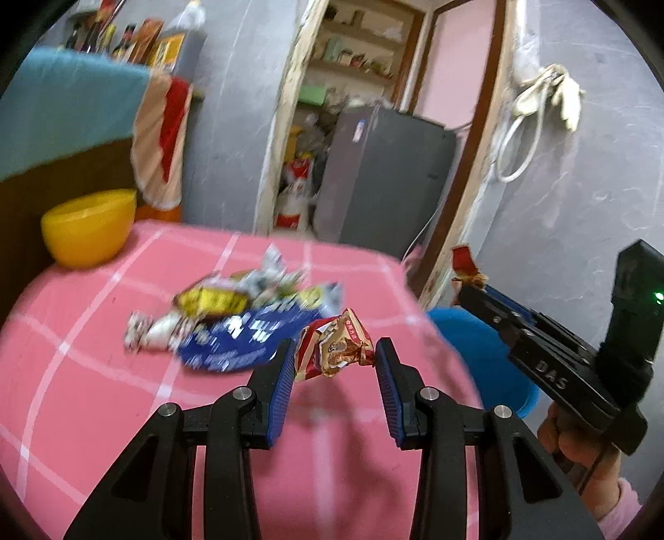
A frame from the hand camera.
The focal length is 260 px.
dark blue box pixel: no dark blue box in this image
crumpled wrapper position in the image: column 332, row 350
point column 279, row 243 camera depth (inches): 14
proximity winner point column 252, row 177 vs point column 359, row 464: point column 359, row 464
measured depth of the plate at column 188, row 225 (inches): not found
